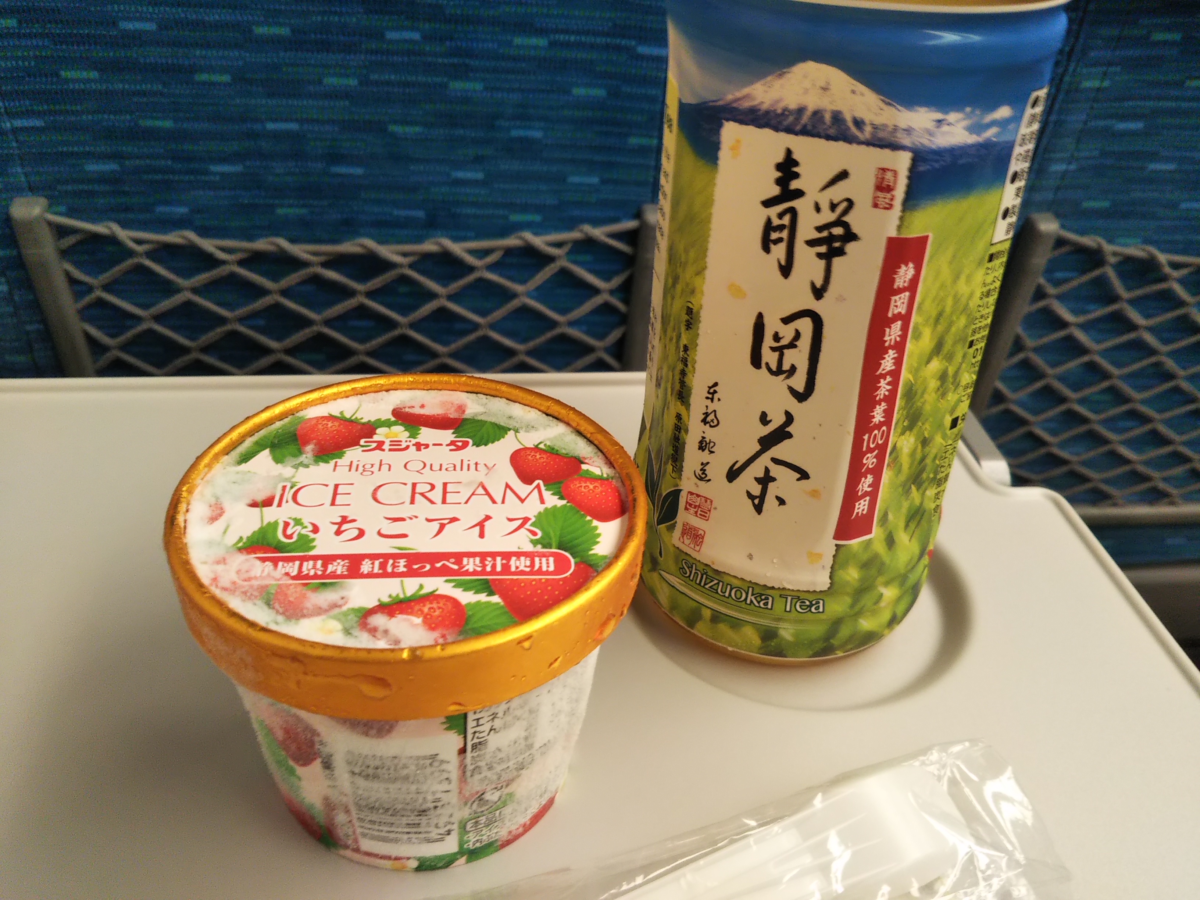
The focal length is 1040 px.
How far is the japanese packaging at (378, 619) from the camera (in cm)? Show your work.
Edge pixels: (406, 375), (406, 870)
True size ≈ 8.7 cm
Size in the image = 870 - 375 = 495 px
Depth = focal length · true size / size in the image = 1040 · 8.7 / 495 = 18.3 cm
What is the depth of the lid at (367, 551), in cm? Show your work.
Edge pixels: (165, 539), (645, 539)
True size ≈ 7.9 cm
Size in the image = 645 - 165 = 480 px
Depth = focal length · true size / size in the image = 1040 · 7.9 / 480 = 17.1 cm
